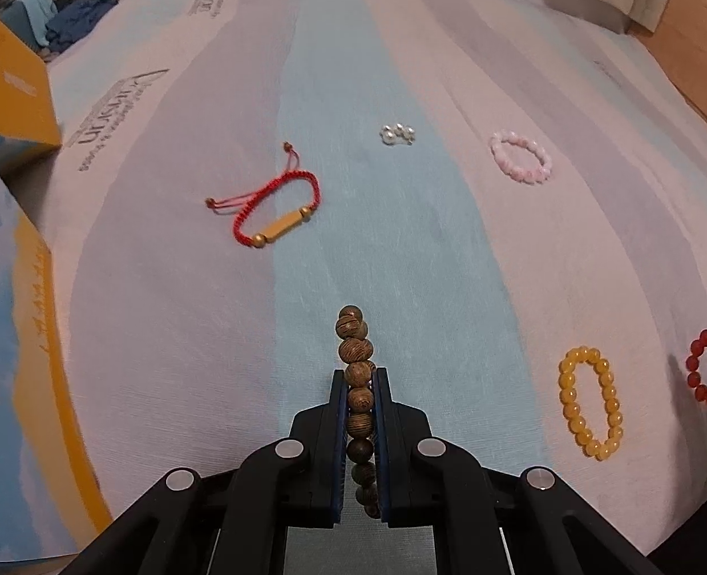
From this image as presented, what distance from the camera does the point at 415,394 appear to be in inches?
6.95

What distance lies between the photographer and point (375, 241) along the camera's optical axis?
0.226 m

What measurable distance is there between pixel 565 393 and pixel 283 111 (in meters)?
0.335

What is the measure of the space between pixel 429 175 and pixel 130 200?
241 mm

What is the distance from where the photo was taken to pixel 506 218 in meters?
0.248

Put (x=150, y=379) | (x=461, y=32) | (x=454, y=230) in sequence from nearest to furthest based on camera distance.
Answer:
(x=150, y=379) → (x=454, y=230) → (x=461, y=32)

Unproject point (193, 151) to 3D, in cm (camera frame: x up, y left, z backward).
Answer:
(12.0, 14.0, -26.9)

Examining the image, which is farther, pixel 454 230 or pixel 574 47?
pixel 574 47

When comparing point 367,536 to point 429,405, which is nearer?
point 367,536

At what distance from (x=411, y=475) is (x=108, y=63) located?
77.4 centimetres

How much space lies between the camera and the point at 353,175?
0.259 m

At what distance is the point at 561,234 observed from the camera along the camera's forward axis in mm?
246

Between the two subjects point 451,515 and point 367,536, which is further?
point 367,536

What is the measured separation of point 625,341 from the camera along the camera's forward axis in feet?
0.657

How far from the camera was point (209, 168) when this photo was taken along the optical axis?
0.256 meters

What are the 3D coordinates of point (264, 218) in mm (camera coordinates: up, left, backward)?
(47, 60, -228)

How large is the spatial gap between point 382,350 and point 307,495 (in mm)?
127

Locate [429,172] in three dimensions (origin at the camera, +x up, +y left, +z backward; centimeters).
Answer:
(9.2, -6.1, -26.8)

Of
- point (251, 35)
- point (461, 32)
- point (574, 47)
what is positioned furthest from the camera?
point (574, 47)

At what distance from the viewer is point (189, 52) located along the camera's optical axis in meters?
0.433

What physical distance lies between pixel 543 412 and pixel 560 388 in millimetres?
21

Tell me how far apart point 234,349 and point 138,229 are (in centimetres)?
12.4

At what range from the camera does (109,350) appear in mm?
172
